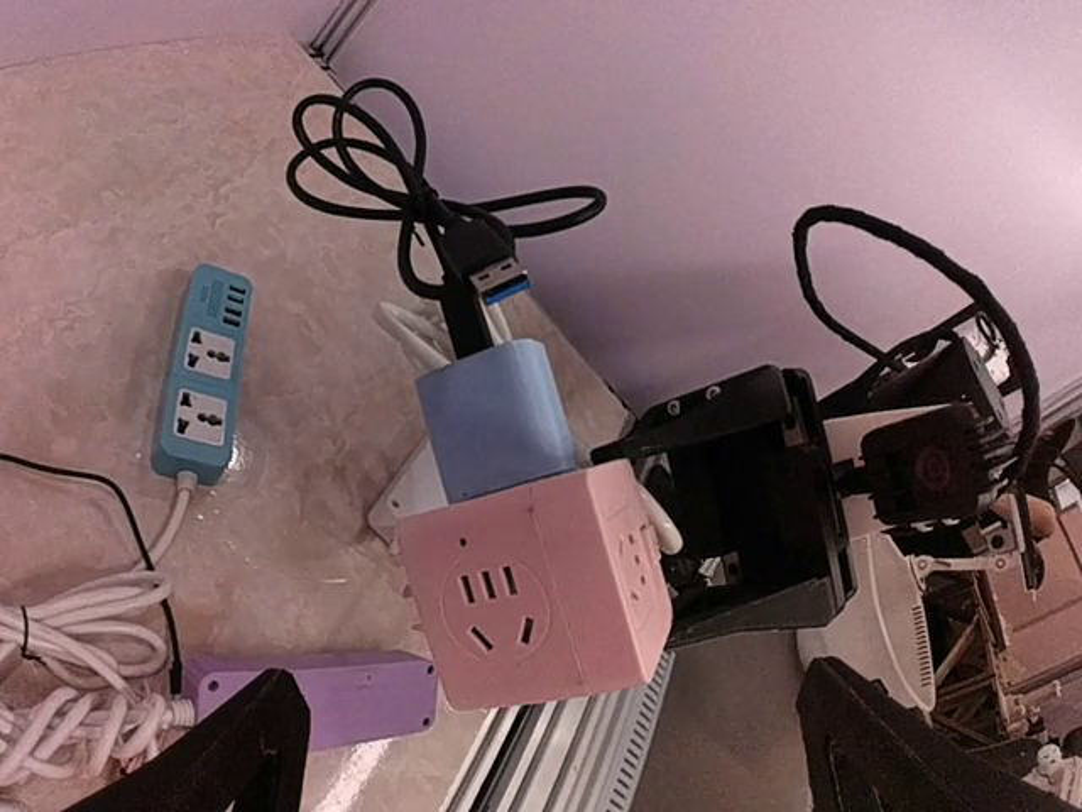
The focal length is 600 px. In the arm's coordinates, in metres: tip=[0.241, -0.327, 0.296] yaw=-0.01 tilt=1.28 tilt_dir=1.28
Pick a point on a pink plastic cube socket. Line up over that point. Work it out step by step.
Pink plastic cube socket: at (535, 579)
Spot straight below the gripper: (195, 754)
Offset right in the image ≈ 0.022 m
Offset up in the image ≈ 0.039 m
Image right, in the arm's axes = (cos(yaw), sin(yaw)) = (cos(-0.01), sin(-0.01)) = (1.000, -0.010)
Image up, in the arm's axes = (-sin(yaw), cos(yaw)) = (0.010, 1.000)
Move = offset right × image right + offset up × image up = 0.022 × (1.000, -0.010) + 0.039 × (0.010, 1.000) = (0.022, 0.039) m
Goal = tip + move = (0.241, -0.327) + (0.022, 0.039) = (0.263, -0.288) m
Length of the move = √(0.022² + 0.039²) = 0.045 m
Lined up to begin with (within 0.02 m)? 0.045 ≥ 0.02, so no
